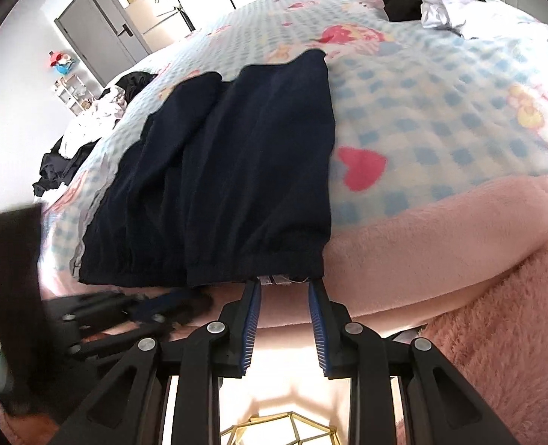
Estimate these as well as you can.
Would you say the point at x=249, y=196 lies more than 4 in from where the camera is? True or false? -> true
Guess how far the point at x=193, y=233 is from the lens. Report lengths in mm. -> Maybe 147 mm.
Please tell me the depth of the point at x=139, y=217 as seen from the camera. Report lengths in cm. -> I'd say 17.3 cm.
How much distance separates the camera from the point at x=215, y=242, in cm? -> Approximately 14.0 cm.
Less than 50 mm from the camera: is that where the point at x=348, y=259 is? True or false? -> false
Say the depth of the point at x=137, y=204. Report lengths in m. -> Looks like 0.175 m.
